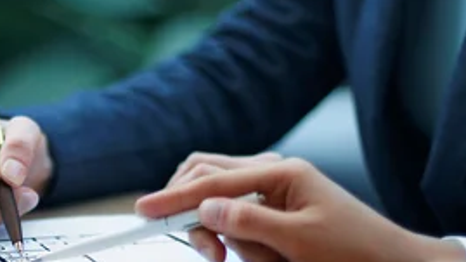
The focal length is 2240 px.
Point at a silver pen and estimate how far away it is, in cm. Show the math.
Location: (132, 235)
Edges: (35, 261), (260, 198)
Apparent size = √((260 - 35)² + (261 - 198)²) = 234 px
True size ≈ 11.8 cm
Depth = focal length · true size / apparent size = 2240 · 11.8 / 234 = 113.0 cm
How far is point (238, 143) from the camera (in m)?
1.439
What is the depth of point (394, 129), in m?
1.401
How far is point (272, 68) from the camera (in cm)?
145.3
